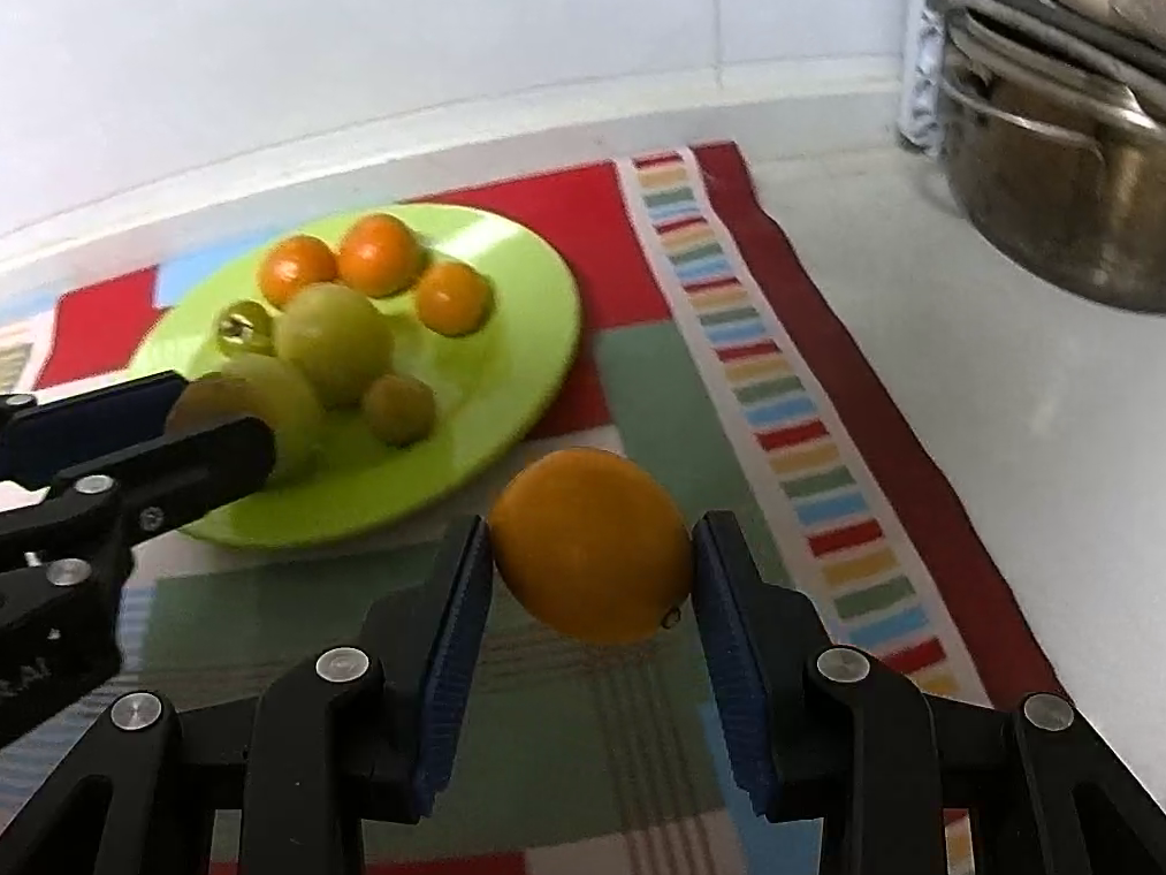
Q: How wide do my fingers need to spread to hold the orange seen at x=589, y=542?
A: 4 centimetres
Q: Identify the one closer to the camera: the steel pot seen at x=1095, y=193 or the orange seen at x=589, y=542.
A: the orange
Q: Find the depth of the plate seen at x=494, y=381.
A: 28 centimetres
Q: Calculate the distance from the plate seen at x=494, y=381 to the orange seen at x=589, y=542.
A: 17 centimetres
